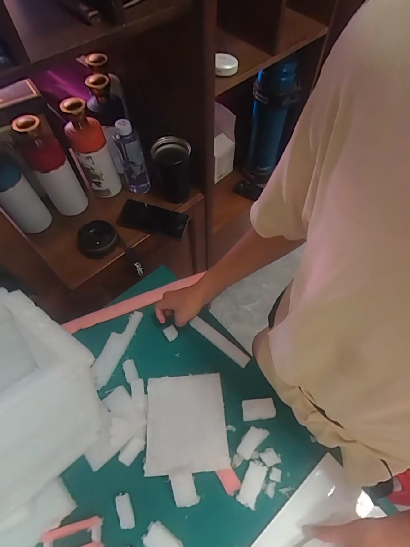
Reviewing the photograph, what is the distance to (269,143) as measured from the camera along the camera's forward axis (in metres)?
0.985

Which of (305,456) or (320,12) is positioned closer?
(305,456)

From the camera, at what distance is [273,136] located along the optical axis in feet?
3.170

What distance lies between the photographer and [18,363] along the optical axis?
1.849 feet

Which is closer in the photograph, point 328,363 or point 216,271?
point 328,363

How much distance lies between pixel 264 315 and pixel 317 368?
3.942ft

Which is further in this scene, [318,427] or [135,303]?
[135,303]

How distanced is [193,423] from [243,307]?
3.232 feet

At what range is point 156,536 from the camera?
1.611ft

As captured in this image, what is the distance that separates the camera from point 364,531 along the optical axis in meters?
0.414

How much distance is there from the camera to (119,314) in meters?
0.694

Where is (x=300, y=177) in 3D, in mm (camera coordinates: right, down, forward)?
(98, -97, 304)

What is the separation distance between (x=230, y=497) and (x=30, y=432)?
13.99 inches

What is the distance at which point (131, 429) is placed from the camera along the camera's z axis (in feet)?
1.833

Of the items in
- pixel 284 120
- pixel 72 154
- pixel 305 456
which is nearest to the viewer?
pixel 305 456

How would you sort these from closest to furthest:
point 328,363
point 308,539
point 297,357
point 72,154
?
point 328,363 < point 297,357 < point 308,539 < point 72,154

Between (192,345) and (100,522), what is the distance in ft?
1.103

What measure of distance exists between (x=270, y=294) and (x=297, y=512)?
109.9 centimetres

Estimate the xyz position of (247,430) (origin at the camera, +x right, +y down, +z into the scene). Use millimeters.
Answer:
(84, 306, 572)

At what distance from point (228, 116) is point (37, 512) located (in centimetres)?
105.2

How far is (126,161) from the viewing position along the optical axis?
0.722 metres

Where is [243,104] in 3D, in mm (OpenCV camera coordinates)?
(122, -522, 939)

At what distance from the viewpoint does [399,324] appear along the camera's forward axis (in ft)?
0.745
